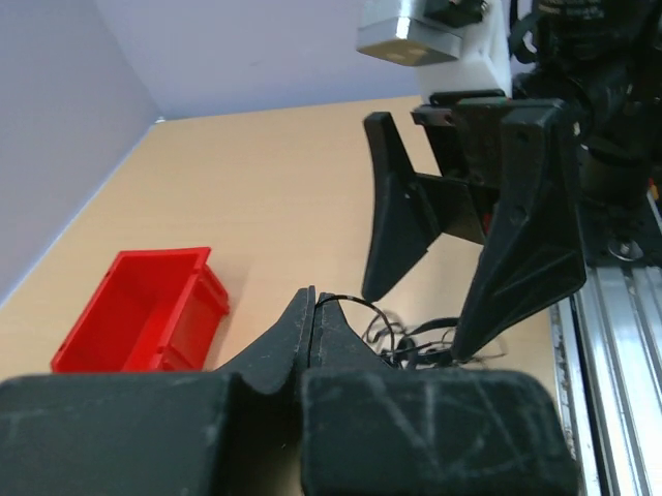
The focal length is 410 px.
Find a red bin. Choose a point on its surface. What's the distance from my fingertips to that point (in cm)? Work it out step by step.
Where the fingertips would meet: pixel (318, 297), depth ≈ 14.9 cm
Red bin: pixel (157, 307), depth ≈ 49.2 cm
Ahead = object depth - fingertip depth = 49.2 - 14.9 = 34.3 cm
Right of the fingertips ≈ -20.9 cm
Down from the fingertips ≈ 4.9 cm
Total distance = sqrt(ahead^2 + right^2 + down^2) = sqrt(34.3^2 + (-20.9)^2 + 4.9^2) = 40.5 cm
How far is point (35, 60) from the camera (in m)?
0.61
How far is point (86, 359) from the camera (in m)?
0.40
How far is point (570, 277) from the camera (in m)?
0.21
